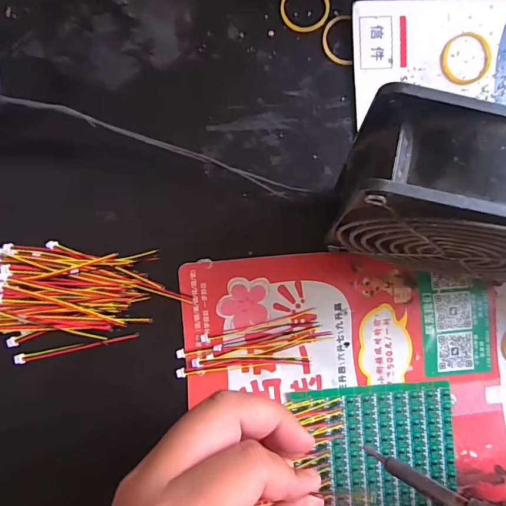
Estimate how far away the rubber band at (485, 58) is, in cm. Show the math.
Edges: (465, 32), (465, 85)
True span: about 3.4 cm
Apparent span = 85 - 32 = 53 px
Focal length: about 400 px
Distance from the camera = focal length * true span / apparent span = 400 * 3.4 / 53 = 25.7 cm
